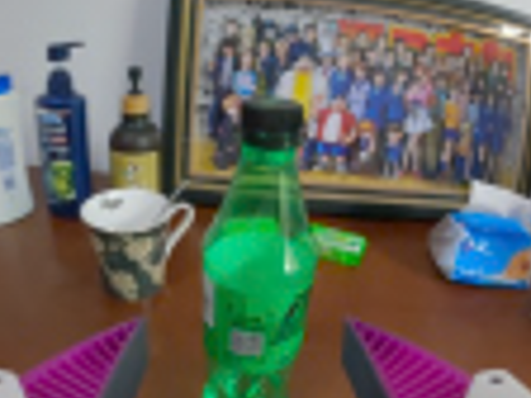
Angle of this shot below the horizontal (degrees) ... 25°
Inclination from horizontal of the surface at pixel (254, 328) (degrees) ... 87°
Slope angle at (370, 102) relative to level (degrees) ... 79°
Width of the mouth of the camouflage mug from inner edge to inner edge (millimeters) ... 85 mm
